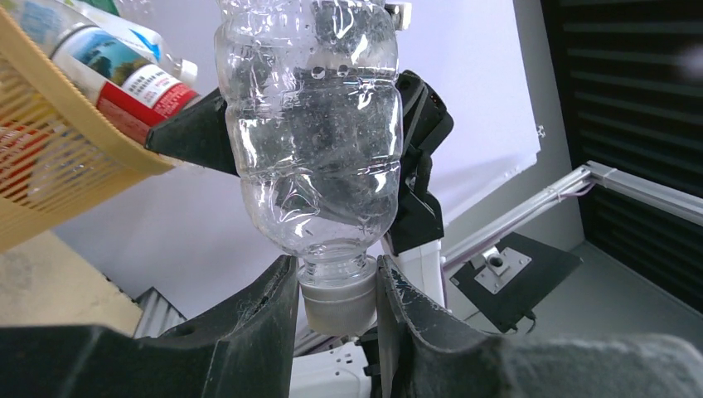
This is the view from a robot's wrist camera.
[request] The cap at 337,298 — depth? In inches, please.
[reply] I'd estimate 4.8 in.
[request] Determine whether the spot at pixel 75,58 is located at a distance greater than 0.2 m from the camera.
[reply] yes
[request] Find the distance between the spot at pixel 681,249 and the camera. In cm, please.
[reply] Its depth is about 233.0 cm.
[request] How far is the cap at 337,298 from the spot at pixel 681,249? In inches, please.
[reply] It's about 121.9 in.
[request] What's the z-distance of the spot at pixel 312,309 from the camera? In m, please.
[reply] 0.128 m from the camera.
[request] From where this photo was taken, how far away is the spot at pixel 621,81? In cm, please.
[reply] I'd estimate 199.6 cm.
